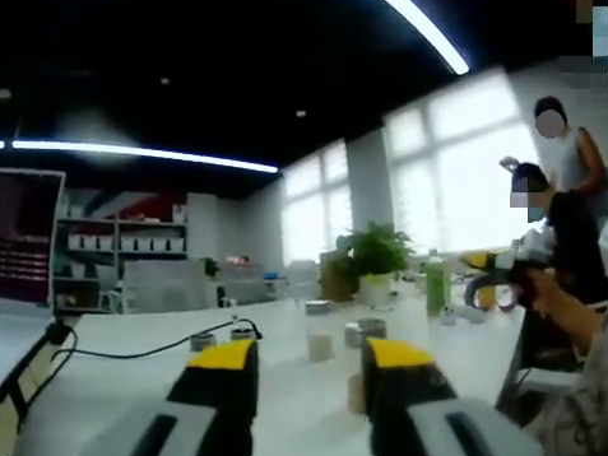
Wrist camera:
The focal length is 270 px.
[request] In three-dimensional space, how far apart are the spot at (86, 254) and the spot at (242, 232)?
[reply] About 3.41 metres.
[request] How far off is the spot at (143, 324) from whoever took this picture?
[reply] About 0.78 metres.
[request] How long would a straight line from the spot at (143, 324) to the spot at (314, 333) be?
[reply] About 0.67 metres.
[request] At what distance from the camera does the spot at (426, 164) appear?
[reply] About 2.63 metres.
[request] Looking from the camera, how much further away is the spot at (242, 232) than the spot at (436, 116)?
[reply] About 3.24 metres.
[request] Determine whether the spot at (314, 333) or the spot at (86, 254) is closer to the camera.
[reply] The spot at (314, 333).
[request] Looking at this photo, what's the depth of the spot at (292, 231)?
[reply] About 4.53 metres.
